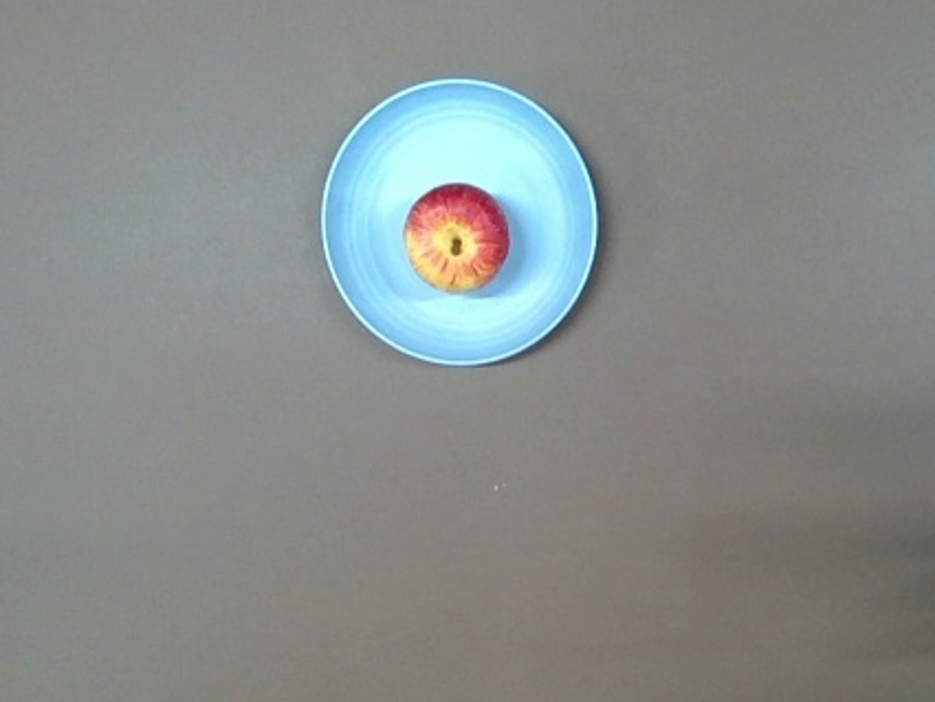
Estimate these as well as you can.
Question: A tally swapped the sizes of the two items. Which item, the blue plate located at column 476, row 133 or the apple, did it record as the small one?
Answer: the blue plate

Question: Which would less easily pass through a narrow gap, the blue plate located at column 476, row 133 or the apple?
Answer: the blue plate

